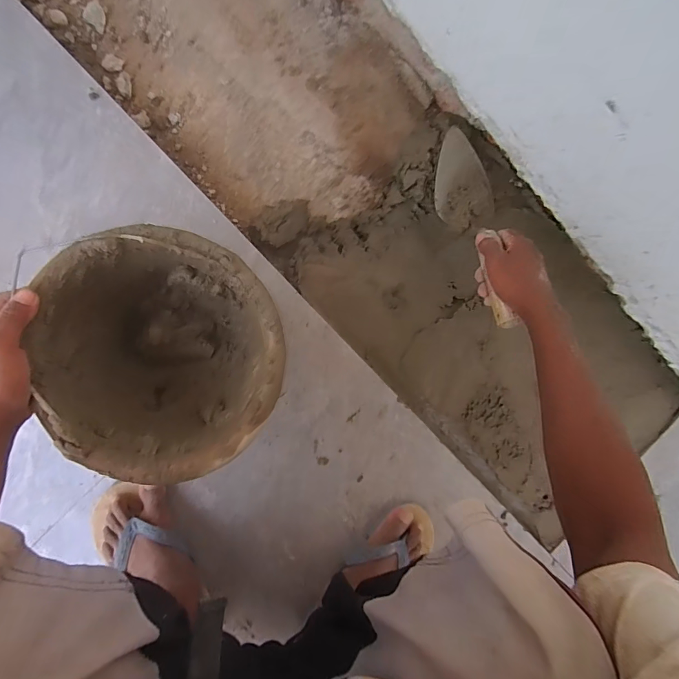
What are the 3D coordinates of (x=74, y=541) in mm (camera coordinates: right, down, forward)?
(-375, 286, 561)

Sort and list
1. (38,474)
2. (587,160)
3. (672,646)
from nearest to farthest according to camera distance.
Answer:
(672,646) < (587,160) < (38,474)

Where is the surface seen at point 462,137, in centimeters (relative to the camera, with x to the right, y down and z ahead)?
(17.8, -29.2, 57.3)

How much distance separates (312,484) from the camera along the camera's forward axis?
60.2 centimetres

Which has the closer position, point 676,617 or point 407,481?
point 676,617

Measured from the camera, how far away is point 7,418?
0.363 meters

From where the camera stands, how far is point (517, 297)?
17.47 inches

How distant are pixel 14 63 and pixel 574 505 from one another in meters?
0.841

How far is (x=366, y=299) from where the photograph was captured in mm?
606

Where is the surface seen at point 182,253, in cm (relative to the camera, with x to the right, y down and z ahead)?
(-15.9, -8.7, 40.0)

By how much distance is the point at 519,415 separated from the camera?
654 millimetres

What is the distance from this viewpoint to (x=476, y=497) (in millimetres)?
625

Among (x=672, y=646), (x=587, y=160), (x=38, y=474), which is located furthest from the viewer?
(x=38, y=474)

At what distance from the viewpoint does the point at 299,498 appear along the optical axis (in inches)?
23.62

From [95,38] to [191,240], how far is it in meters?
0.421

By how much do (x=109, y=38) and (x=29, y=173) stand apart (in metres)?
0.235

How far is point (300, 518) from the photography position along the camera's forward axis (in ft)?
1.976

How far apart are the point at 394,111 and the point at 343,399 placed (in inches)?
18.31

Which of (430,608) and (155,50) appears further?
(155,50)

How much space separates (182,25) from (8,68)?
0.237m

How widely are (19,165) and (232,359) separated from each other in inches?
15.03

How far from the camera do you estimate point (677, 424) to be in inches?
26.75

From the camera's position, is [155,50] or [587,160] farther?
[155,50]
